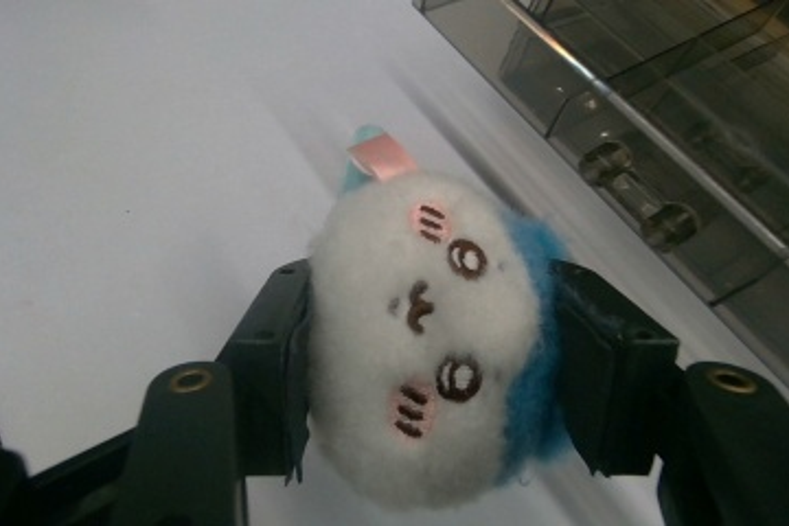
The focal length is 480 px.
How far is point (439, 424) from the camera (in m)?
0.07
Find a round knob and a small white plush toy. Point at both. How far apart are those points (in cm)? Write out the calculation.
Round knob: at (662, 226), depth ≈ 12.8 cm
Small white plush toy: at (424, 329), depth ≈ 6.6 cm
Offset across the image ≈ 7.2 cm
Depth offset = 12.8 − 6.6 = 6.2 cm
Distance = √(offset across the image² + depth offset²) = √(7.2² + 6.2²) = 9.5 cm
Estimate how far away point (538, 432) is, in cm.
7.2
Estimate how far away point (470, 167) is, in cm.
23.5
